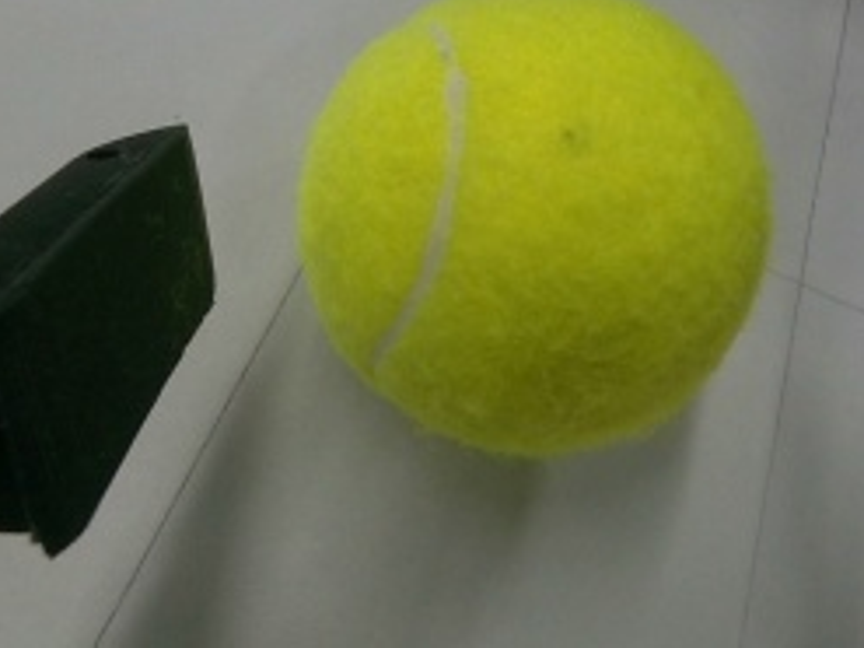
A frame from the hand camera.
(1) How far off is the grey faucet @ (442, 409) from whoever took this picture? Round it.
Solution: I don't see a grey faucet.
(2) Find a ball. Give the pixel, then the depth in meters.
Solution: (536, 215), 0.08 m
